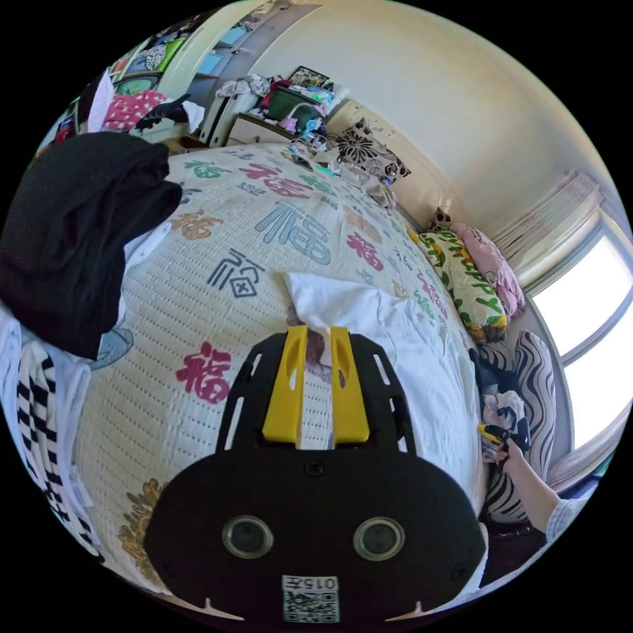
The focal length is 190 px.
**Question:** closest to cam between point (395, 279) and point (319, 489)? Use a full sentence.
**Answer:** Checking point (395, 279) against point (319, 489), the one with less depth is point (319, 489).

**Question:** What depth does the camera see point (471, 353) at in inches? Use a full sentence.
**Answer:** In camera coordinates, point (471, 353) has a depth of 33 inches.

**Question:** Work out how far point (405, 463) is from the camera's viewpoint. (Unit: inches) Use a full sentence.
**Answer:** Seen from the camera, point (405, 463) lies at a depth of 2 inches.

